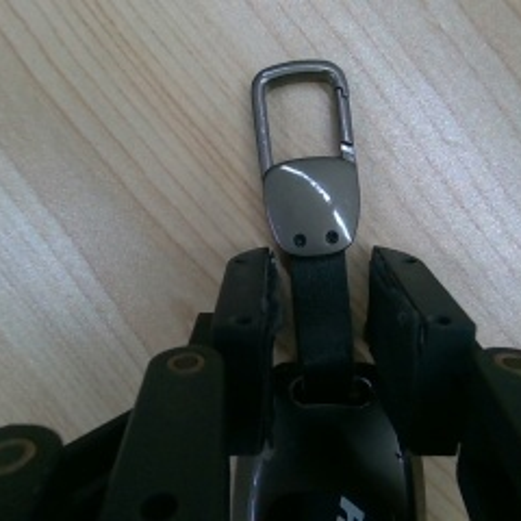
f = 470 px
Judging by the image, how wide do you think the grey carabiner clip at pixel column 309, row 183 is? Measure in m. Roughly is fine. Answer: 0.02 metres
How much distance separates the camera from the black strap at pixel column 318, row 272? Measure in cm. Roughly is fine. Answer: 10 centimetres
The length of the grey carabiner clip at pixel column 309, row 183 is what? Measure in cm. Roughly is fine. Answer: 4 centimetres
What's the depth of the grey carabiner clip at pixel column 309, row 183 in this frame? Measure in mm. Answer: 100 millimetres
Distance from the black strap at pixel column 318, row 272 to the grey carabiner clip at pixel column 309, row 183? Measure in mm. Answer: 19 millimetres
